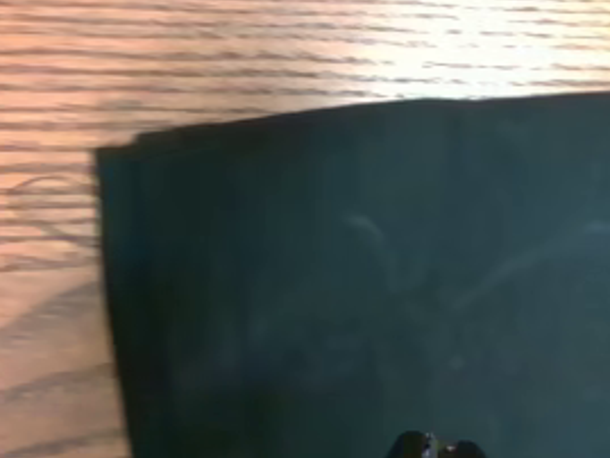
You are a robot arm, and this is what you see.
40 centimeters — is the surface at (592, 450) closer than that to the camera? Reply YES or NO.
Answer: YES
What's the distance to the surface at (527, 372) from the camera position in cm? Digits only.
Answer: 19.0
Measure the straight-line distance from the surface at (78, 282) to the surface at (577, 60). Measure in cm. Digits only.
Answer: 13.7
